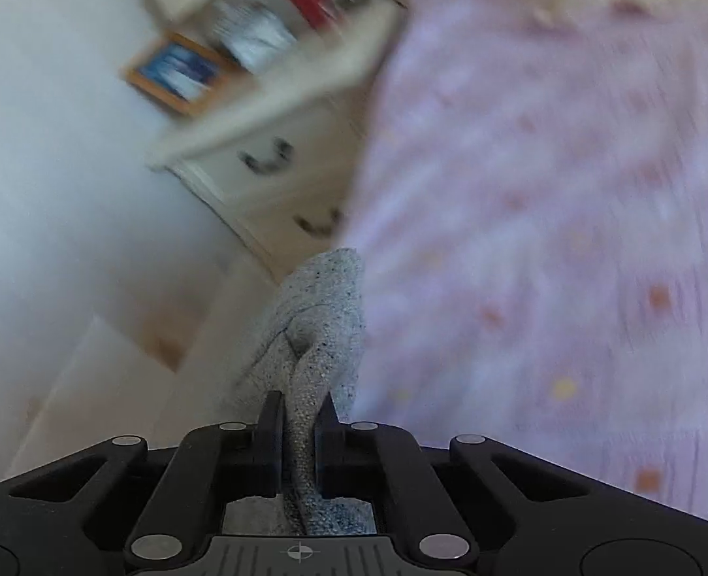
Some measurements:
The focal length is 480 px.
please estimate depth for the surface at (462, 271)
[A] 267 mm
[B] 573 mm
[A] 267 mm

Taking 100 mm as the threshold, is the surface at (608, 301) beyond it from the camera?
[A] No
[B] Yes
[B] Yes

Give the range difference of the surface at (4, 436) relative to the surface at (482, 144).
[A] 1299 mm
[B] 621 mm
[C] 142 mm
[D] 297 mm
[D] 297 mm

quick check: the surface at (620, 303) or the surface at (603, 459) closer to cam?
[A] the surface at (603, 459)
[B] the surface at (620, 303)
[A] the surface at (603, 459)

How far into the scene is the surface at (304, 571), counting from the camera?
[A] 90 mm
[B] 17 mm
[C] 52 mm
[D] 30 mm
[C] 52 mm

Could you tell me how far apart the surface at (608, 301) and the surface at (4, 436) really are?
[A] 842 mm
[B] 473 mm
[A] 842 mm

